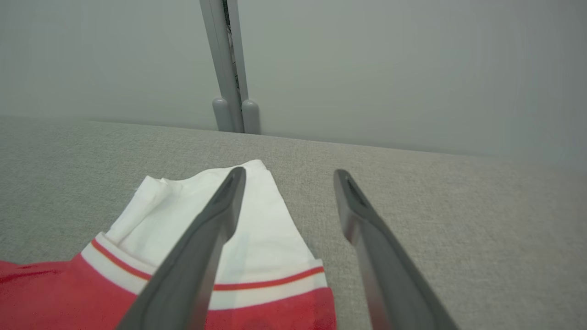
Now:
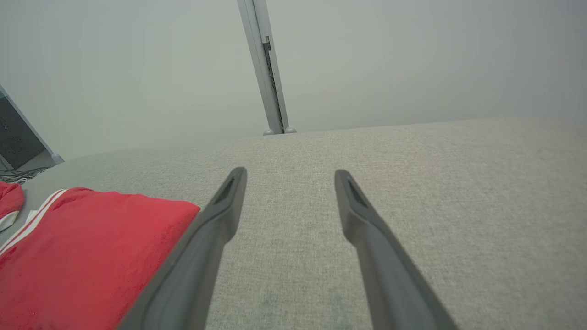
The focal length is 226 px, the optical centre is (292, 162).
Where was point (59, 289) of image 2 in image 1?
out of view
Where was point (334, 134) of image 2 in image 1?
[305, 163]
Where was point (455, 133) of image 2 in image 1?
[487, 204]
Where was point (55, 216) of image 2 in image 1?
out of view
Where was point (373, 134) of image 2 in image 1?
[366, 181]
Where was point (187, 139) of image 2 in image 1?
[103, 92]
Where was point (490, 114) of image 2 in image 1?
[493, 129]
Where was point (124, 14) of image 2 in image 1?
out of view
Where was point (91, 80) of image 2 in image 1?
out of view
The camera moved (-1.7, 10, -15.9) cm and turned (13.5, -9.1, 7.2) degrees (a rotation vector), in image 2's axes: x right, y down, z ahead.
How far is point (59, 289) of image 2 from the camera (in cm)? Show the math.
Same point in image 1: out of view, so can't triangulate
Estimated depth ≈ 16.1 cm
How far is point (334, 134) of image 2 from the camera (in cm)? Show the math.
Same point in image 1: (305, 163)
Lens distortion: small
With the camera's turn undone = (305, 163) rotated by (-13.5, 9.1, -7.2) degrees = (346, 214)
Disparity in y = 214 − 134 = 80 px
Pixels from centre = 214 − 162 = 52 px
Depth = (focal length × move down − pixels from centre × move ahead) / disparity = (226 × 10 − 52 × (-15.9)) / 80 = (2260 − (-826.8)) / 80 = 3086.8 / 80 = 38.6 cm
